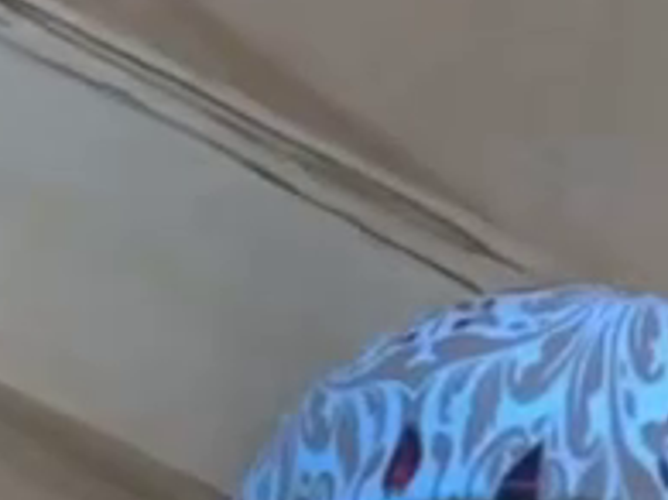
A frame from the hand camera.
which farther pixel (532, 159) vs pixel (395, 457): pixel (532, 159)
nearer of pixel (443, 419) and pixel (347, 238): pixel (443, 419)
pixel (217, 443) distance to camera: 12 cm
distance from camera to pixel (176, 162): 11 cm
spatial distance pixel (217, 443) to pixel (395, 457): 5 cm
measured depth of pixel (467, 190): 10 cm
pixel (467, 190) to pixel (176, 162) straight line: 3 cm
